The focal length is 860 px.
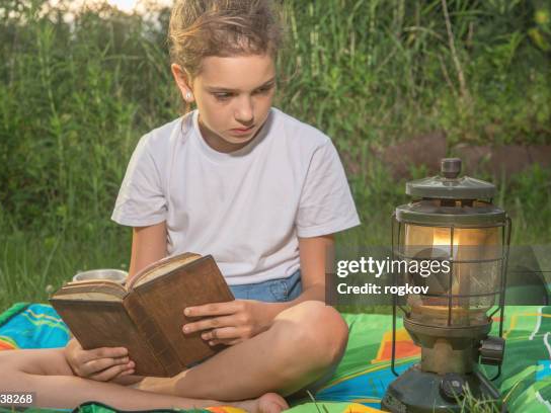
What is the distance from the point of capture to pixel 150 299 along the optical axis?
223 cm

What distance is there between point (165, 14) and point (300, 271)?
2961mm

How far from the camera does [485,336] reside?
7.59 feet

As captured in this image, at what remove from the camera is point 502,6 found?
5.98 meters

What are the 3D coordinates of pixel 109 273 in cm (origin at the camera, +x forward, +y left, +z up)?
(332, 64, -26)

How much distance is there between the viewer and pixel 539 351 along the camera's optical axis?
2.65m

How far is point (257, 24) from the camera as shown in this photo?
265cm

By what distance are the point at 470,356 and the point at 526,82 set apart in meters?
4.31

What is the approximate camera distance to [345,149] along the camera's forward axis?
5312mm

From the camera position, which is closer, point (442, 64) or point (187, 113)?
point (187, 113)

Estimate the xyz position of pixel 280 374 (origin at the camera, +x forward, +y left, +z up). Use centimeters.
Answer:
(235, -1, -46)

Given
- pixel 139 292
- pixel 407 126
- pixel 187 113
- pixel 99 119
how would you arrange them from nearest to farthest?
pixel 139 292
pixel 187 113
pixel 99 119
pixel 407 126

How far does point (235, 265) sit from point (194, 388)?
1.55 ft

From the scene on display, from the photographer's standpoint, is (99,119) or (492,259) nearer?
(492,259)

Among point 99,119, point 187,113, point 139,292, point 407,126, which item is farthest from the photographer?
point 407,126

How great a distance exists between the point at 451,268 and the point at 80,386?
110 cm

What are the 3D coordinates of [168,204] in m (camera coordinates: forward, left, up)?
(2.88, 0.36, 0.01)

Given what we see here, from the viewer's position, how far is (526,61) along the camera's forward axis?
635 centimetres

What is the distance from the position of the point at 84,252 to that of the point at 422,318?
250 cm

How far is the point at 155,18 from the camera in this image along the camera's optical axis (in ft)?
17.5

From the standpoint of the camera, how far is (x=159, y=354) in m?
2.37

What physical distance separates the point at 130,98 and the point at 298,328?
350cm

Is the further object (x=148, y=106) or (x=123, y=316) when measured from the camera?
(x=148, y=106)
